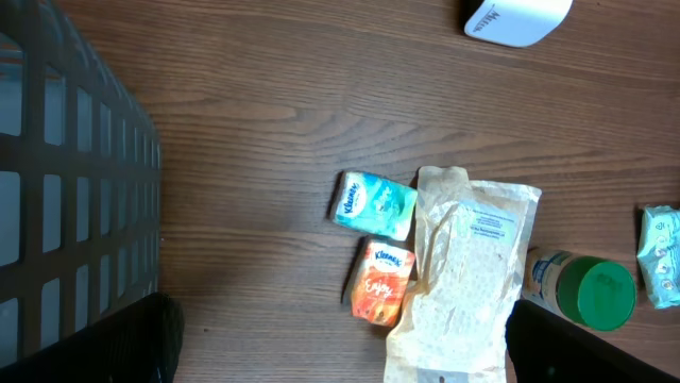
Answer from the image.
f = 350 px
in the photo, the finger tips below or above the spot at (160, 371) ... above
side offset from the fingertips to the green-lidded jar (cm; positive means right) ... 22
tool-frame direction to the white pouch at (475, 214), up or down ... down
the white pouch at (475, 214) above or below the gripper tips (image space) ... above
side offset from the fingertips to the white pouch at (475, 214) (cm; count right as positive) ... 13
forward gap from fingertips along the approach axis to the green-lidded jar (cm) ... 17
